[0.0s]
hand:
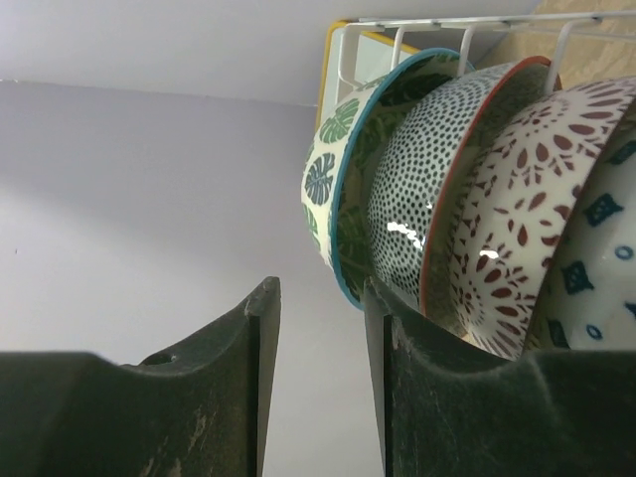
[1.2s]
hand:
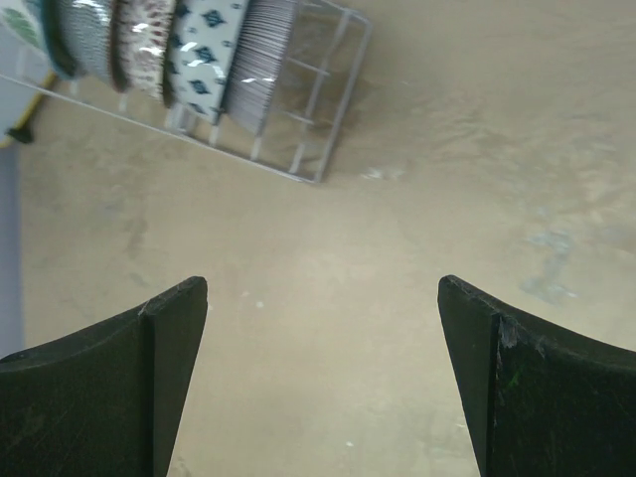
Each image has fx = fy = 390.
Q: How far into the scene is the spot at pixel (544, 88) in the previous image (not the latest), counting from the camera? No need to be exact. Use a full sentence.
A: The estimated depth of the spot at pixel (544, 88) in the previous image (not the latest) from the camera is 6 inches.
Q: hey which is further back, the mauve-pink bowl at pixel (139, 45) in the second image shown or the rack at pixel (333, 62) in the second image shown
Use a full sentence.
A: Of the mauve-pink bowl at pixel (139, 45) in the second image shown and the rack at pixel (333, 62) in the second image shown, the more remote from the camera is the rack.
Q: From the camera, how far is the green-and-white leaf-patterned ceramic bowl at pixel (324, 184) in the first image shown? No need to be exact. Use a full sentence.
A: In camera coordinates, the green-and-white leaf-patterned ceramic bowl at pixel (324, 184) in the first image shown has a depth of 6 inches.
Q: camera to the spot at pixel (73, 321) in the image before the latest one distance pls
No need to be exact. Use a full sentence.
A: The depth of the spot at pixel (73, 321) in the image before the latest one is 26 inches.
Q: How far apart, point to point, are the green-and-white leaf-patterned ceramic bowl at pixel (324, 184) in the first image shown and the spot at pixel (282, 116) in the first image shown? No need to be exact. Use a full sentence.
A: The straight-line distance between the green-and-white leaf-patterned ceramic bowl at pixel (324, 184) in the first image shown and the spot at pixel (282, 116) in the first image shown is 23 inches.
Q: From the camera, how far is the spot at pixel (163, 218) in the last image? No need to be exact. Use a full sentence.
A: The camera is separated from the spot at pixel (163, 218) in the last image by 19 inches.
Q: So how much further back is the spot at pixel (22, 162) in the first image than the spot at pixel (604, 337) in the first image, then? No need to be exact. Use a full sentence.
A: Subtracting the depth of the spot at pixel (604, 337) in the first image from that of the spot at pixel (22, 162) in the first image gives 22 inches.
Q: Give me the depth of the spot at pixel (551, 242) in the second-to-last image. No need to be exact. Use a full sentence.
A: The spot at pixel (551, 242) in the second-to-last image sits 4 inches from the camera.
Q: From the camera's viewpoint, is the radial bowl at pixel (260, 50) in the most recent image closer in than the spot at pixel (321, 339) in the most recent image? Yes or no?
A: Yes.
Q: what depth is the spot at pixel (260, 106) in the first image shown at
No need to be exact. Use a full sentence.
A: Measured from the camera, the spot at pixel (260, 106) in the first image shown is 27 inches away.
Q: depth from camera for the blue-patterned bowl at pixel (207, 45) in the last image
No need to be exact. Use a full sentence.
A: From the lens, the blue-patterned bowl at pixel (207, 45) in the last image is about 10 inches away.
